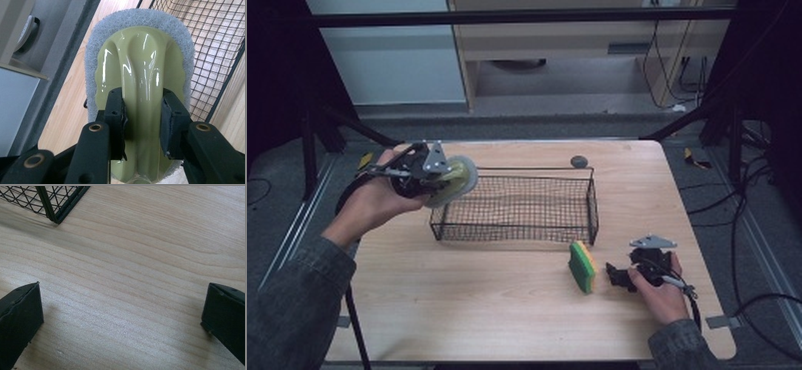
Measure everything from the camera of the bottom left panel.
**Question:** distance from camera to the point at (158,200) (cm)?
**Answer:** 14.4

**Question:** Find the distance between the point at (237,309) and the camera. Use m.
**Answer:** 0.070

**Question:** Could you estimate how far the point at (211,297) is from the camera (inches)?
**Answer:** 3.2

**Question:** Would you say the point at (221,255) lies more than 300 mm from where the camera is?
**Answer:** No.

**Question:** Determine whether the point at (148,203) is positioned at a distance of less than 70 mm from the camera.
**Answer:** No.

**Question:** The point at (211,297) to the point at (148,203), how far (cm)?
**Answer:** 9.5

